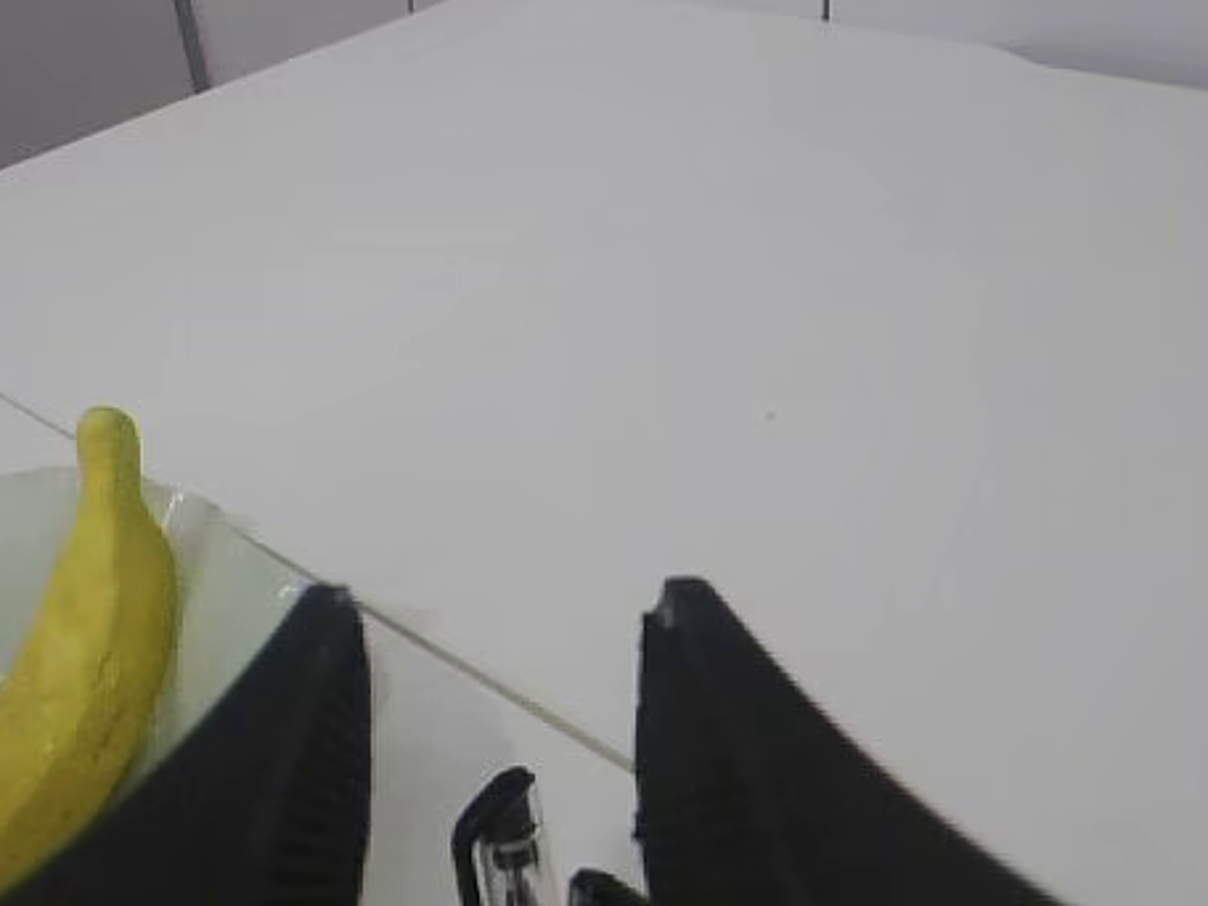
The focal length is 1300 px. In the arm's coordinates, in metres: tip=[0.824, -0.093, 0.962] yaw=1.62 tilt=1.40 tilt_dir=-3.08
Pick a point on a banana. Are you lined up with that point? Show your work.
Banana: pixel (1, 753)
Spot straight below the gripper: below the image
Error right in the image ≈ -0.132 m
Error up in the image ≈ 0.133 m
Image right, in the arm's axes = (cos(yaw), sin(yaw)) = (cos(1.62), sin(1.62)) = (-0.049, 0.999)
Image up, in the arm's axes = (-sin(yaw), cos(yaw)) = (-0.999, -0.049)
Move = error right × image right + error up × image up = -0.132 × (-0.049, 0.999) + 0.133 × (-0.999, -0.049) = (-0.126, -0.138) m
Goal = tip + move = (0.824, -0.093) + (-0.126, -0.138) = (0.698, -0.231) m
Length of the move = √((-0.126)² + (-0.138)²) = 0.187 m
Lined up (within 0.02 m)? 0.187 ≥ 0.02, so no
